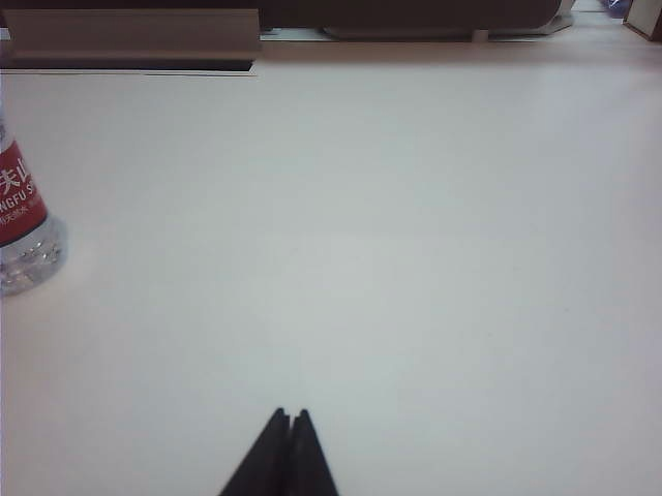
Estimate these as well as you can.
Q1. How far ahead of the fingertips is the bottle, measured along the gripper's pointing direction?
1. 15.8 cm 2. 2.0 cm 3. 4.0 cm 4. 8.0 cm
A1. 1.

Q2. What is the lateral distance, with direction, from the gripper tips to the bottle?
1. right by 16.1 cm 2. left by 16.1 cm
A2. 2.

